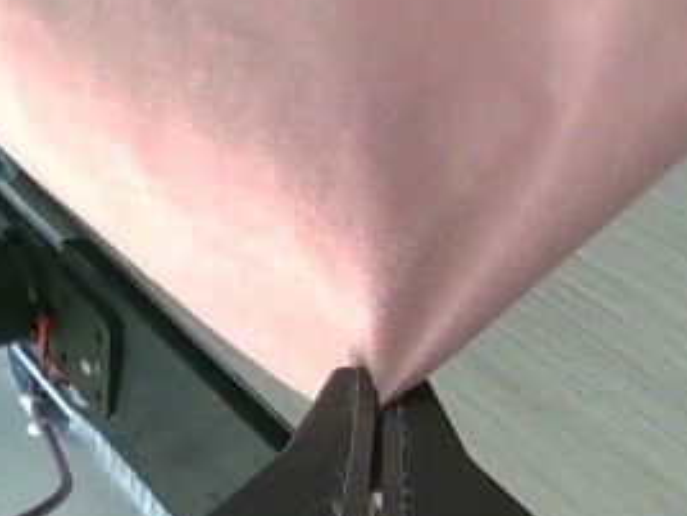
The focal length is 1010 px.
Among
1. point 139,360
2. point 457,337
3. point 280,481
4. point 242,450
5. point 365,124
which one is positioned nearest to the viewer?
point 280,481

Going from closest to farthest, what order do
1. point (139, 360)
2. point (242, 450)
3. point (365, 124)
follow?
1. point (365, 124)
2. point (242, 450)
3. point (139, 360)

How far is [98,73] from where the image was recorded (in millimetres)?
186

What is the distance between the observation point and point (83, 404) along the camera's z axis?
59.5 cm

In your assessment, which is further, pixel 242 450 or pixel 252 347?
pixel 242 450

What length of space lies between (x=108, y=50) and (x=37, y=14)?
2.1 cm

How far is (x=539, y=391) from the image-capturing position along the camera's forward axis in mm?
313

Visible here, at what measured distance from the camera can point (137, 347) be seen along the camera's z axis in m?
0.526

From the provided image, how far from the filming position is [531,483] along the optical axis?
327mm

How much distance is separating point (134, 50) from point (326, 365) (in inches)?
2.92

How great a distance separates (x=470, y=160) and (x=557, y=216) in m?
0.017

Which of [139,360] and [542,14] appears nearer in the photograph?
[542,14]

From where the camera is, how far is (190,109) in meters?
0.174

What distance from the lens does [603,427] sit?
29.5cm

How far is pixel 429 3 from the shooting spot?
18.1 centimetres

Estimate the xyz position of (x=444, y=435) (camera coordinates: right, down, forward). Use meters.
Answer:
(0.011, 0.020, 0.111)

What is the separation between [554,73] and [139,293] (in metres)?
0.391

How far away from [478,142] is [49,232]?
0.461 m

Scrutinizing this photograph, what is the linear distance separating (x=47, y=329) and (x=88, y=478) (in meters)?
0.103

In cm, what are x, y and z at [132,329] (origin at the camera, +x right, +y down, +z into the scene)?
(-10.9, 3.7, 52.6)

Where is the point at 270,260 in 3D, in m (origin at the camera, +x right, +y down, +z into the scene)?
(-0.011, 0.000, 0.158)

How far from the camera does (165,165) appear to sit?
174 millimetres

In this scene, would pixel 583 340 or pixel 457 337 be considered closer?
pixel 457 337
